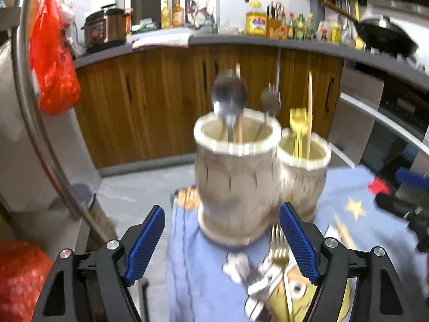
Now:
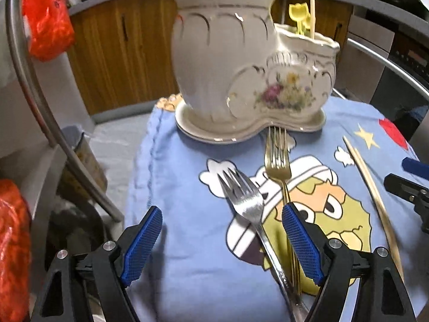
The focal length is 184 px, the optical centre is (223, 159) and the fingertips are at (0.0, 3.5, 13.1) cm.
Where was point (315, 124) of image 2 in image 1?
[308, 215]
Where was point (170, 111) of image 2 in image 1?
[190, 210]
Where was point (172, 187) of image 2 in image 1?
[203, 277]
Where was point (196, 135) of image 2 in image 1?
[216, 238]
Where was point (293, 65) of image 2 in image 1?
[292, 188]
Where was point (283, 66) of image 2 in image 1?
[284, 190]
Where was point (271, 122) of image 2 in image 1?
[274, 222]
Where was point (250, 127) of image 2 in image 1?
[258, 228]
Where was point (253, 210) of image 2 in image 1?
[262, 292]
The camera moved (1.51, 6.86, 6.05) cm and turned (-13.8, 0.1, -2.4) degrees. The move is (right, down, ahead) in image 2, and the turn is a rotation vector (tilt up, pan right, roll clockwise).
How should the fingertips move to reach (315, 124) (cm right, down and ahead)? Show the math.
In image 1: (308, 215)
Lens distortion: too large to triangulate
Depth by eye: about 19.4 cm
Right of the camera: about 10.7 cm
Down from the camera: about -4.1 cm
From the fingertips = (right, down, depth) - fingertips = (10.7, -4.1, 19.4) - (0.0, 3.5, 13.1) = (10.7, -7.6, 6.3) cm
Between the fingers? no
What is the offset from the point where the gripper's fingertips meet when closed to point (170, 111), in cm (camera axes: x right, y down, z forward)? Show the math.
In image 1: (190, 210)
Lens distortion: too large to triangulate
Depth by eye: about 22.2 cm
Right of the camera: about -6.8 cm
Down from the camera: about -6.1 cm
From the fingertips = (right, down, depth) - fingertips = (-6.8, -6.1, 22.2) - (0.0, 3.5, 13.1) = (-6.8, -9.6, 9.1) cm
Between the fingers? no
